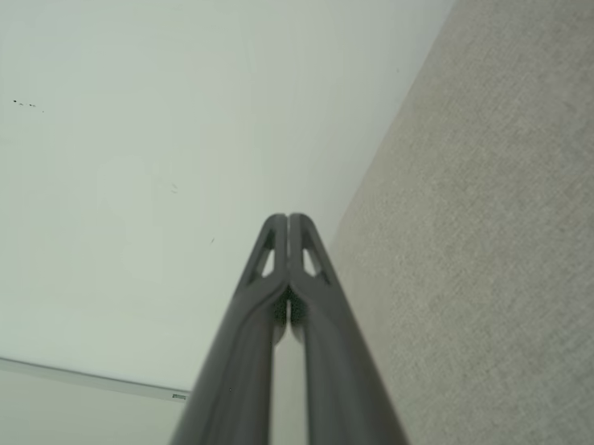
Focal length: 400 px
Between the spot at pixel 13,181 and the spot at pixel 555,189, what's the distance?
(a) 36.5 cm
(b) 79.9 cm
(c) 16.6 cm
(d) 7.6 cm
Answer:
(b) 79.9 cm
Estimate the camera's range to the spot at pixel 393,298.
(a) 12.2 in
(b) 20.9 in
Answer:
(a) 12.2 in
